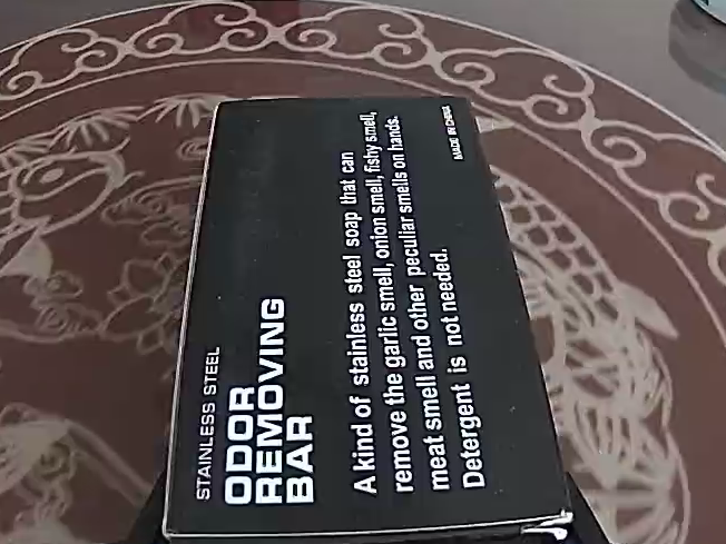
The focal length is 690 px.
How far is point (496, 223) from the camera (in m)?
0.123
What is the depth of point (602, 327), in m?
0.154
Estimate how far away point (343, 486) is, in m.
0.090
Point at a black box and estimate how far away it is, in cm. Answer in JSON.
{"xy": [359, 417], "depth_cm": 9.7}
